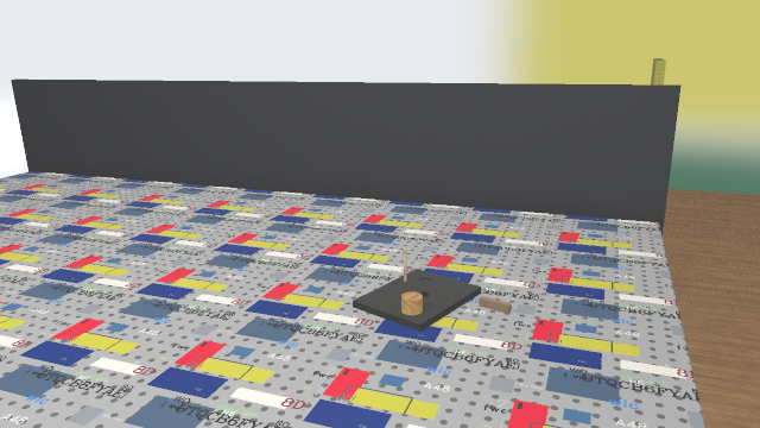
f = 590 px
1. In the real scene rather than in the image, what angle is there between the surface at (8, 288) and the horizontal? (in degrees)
0
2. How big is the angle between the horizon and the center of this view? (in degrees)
17
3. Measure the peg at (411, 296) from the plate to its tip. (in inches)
1
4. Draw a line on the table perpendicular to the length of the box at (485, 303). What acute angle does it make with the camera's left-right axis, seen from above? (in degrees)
55
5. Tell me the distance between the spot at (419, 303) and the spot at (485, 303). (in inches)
5
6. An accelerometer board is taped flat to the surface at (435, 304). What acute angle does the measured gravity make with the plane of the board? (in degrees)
90
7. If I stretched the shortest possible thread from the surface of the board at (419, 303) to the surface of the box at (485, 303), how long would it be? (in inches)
1
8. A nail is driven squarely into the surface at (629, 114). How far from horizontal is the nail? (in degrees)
0
